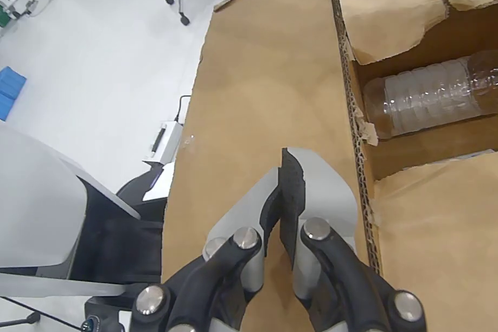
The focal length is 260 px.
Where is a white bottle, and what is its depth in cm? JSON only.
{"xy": [483, 82], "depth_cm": 25.5}
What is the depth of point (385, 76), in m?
0.290
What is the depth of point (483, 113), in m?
0.271
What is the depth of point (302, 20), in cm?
20.0
